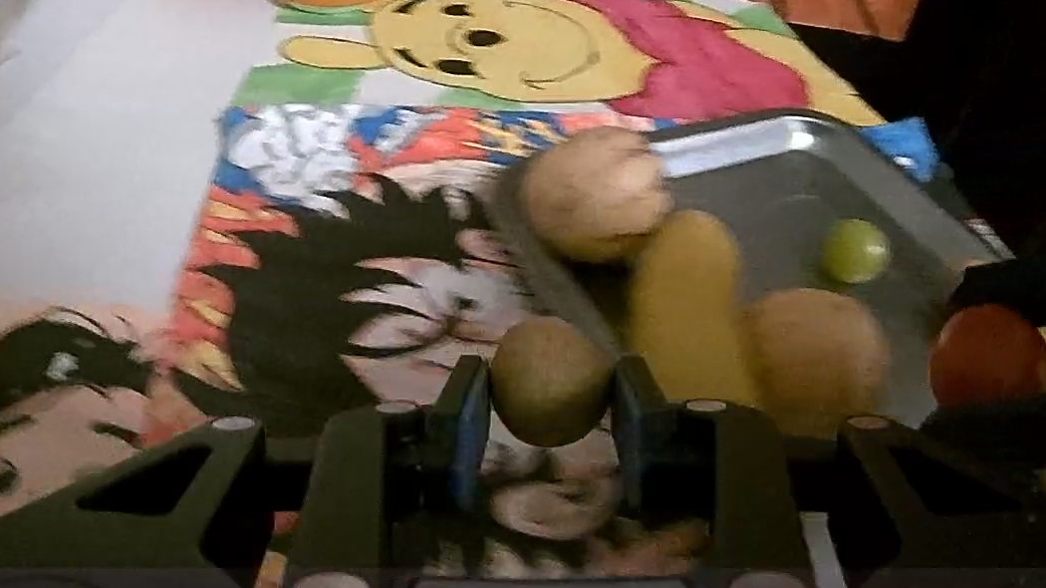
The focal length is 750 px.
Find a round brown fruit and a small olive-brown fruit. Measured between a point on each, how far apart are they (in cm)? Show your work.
Round brown fruit: at (593, 194), depth ≈ 25.5 cm
Small olive-brown fruit: at (550, 379), depth ≈ 15.0 cm
Offset across the image ≈ 4.1 cm
Depth offset = 25.5 - 15.0 = 10.5 cm
Distance = √(offset across the image² + depth offset²) = √(4.1² + 10.5²) = 11.3 cm
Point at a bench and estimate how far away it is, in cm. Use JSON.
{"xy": [71, 123], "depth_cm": 30.1}
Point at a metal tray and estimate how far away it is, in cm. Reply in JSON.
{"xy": [804, 174], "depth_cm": 35.3}
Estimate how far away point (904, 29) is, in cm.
89.7
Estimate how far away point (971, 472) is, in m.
0.077
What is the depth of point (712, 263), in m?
0.235
